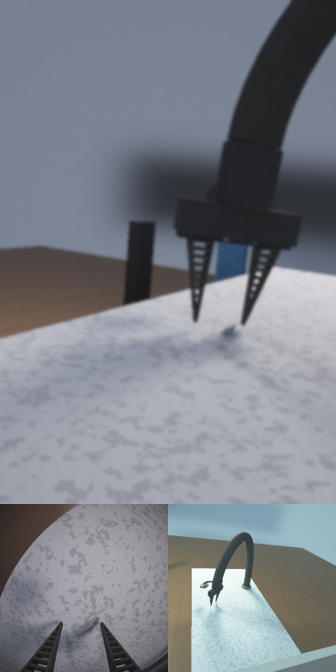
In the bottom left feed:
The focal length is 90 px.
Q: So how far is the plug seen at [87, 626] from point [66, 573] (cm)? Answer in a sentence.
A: The distance of the plug seen at [87, 626] from point [66, 573] is about 8.2 centimeters.
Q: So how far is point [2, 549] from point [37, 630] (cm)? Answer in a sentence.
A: The distance of point [2, 549] from point [37, 630] is about 140.2 centimeters.
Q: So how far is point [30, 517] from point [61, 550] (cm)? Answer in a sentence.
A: The distance of point [30, 517] from point [61, 550] is about 116.8 centimeters.
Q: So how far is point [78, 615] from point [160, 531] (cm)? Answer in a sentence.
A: The distance of point [78, 615] from point [160, 531] is about 20.2 centimeters.
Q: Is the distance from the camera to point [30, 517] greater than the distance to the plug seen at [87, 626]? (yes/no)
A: Yes.
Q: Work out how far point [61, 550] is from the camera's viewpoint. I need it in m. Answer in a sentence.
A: Point [61, 550] lies at roughly 0.103 meters from the camera.
